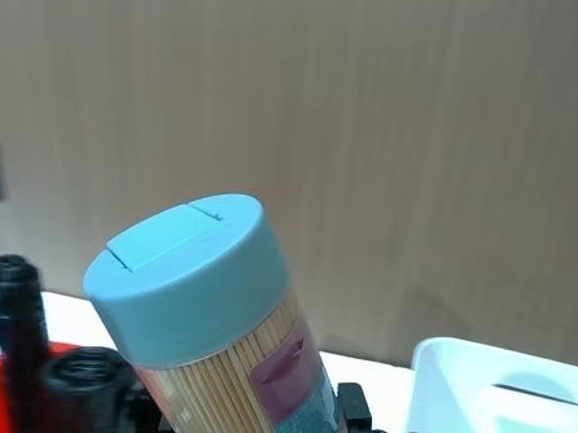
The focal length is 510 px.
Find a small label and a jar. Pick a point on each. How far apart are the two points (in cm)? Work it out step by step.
Small label: pixel (290, 383), depth ≈ 11.9 cm
Jar: pixel (191, 292), depth ≈ 10.1 cm
Gap across the image ≈ 3.1 cm
Depth gap = 11.9 - 10.1 = 1.8 cm
Total distance = √(gap across the image² + depth gap²) = √(3.1² + 1.8²) = 3.6 cm
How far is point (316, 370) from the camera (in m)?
0.129
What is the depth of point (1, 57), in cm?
52.2
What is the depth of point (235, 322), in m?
0.106
